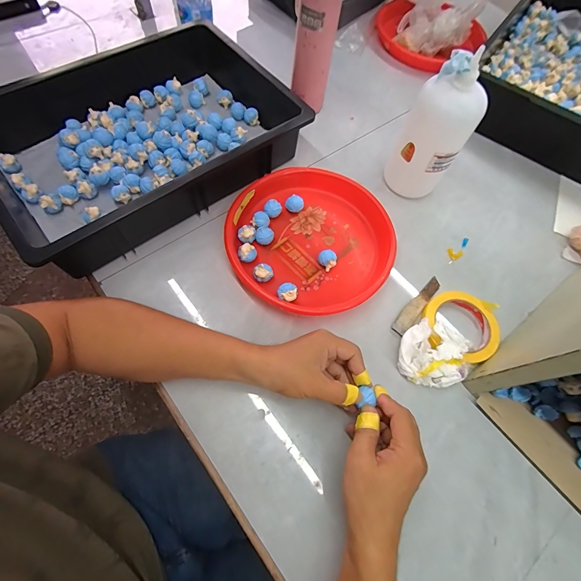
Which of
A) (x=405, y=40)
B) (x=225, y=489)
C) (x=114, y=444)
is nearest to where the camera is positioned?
(x=225, y=489)

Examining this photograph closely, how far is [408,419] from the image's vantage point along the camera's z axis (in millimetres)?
333

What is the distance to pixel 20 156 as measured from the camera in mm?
521

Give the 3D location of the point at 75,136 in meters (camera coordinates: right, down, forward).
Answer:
(-0.343, -0.244, 0.509)

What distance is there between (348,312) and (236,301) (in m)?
0.163

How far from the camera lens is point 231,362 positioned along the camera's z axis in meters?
0.357

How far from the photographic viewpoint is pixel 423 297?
487 millimetres

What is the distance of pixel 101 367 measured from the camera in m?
0.362

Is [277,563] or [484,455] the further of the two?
[484,455]

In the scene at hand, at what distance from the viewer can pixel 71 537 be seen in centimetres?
28.9

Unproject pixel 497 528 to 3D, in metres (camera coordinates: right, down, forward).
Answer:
(0.238, 0.274, 0.369)

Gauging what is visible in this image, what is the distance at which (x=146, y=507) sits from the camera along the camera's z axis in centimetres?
42.4

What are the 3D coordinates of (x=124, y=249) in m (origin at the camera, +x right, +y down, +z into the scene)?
(-0.249, -0.061, 0.478)

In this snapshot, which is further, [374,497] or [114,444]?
[114,444]

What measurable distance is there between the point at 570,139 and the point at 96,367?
2.710 feet

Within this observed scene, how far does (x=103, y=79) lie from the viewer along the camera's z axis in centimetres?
52.8

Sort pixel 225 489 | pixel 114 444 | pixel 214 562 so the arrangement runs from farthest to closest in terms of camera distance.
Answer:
pixel 114 444, pixel 214 562, pixel 225 489

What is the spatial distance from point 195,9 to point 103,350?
695 mm

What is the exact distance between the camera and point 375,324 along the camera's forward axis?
46.3cm

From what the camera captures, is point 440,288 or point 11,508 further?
point 440,288

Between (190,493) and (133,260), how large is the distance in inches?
13.40

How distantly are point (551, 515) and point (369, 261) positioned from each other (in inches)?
14.97

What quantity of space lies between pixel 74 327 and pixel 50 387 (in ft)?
3.031
